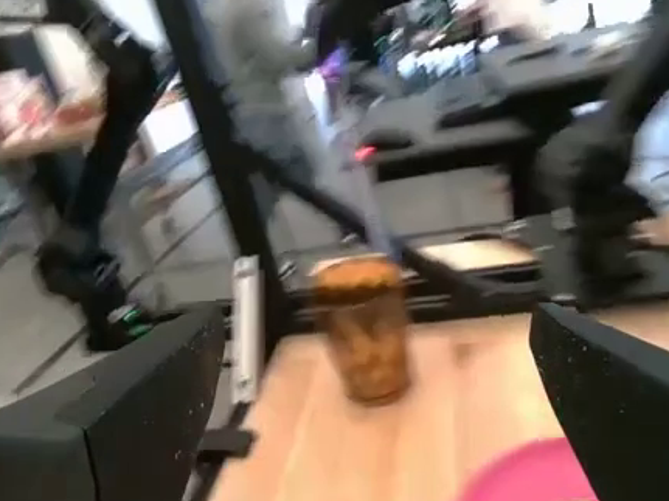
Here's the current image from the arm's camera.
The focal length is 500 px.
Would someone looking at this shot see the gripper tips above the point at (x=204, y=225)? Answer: No
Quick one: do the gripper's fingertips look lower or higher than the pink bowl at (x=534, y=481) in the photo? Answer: Higher
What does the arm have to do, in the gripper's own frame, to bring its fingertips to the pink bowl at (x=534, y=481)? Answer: 119 mm right, then 206 mm down, then 151 mm forward
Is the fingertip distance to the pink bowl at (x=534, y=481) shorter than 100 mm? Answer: No
